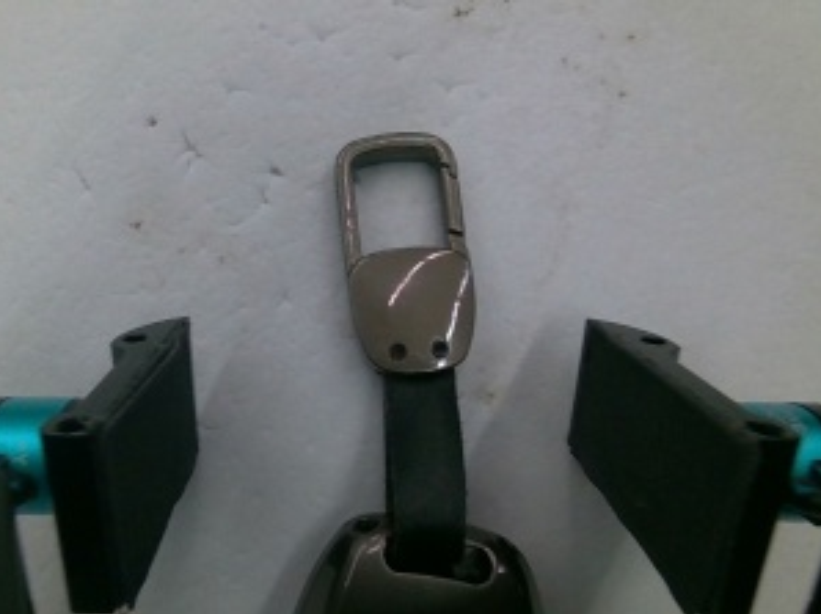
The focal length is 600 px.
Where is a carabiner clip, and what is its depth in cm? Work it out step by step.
Position in the image: (406, 235)
Endpoints: (344, 262), (464, 245)
Apparent size = sqrt((464 - 344)^2 + (262 - 245)^2) = 121 px
Actual size ≈ 2.1 cm
Depth = focal length * actual size / apparent size = 600 * 2.1 / 121 = 10.4 cm
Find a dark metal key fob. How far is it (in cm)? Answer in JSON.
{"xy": [411, 607], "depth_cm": 8.5}
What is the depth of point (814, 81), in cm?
11.2
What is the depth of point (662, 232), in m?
0.109
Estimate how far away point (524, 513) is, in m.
0.103
